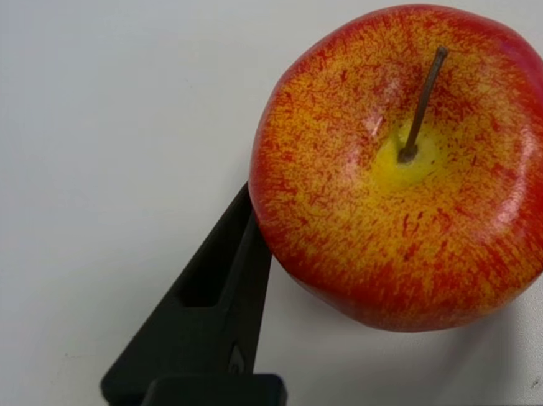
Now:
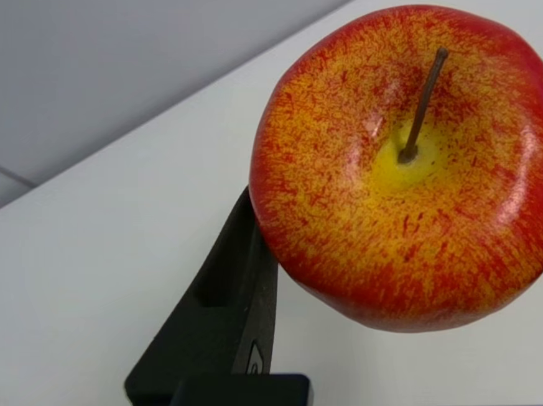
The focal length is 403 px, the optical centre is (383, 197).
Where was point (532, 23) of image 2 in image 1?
out of view
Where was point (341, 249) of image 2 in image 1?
moved
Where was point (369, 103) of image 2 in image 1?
moved
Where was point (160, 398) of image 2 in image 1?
on the gripper
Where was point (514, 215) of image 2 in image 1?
moved
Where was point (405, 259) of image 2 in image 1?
moved
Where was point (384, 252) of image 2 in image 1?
moved
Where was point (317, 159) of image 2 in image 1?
moved
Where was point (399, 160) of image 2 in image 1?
moved
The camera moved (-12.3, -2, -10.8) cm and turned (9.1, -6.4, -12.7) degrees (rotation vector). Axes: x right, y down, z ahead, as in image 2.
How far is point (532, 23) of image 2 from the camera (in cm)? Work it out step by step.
Same point in image 1: out of view, so can't triangulate
Depth ~ 34.6 cm
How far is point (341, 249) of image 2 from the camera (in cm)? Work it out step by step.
Same point in image 1: it moved, so can't triangulate
Depth ~ 7.4 cm
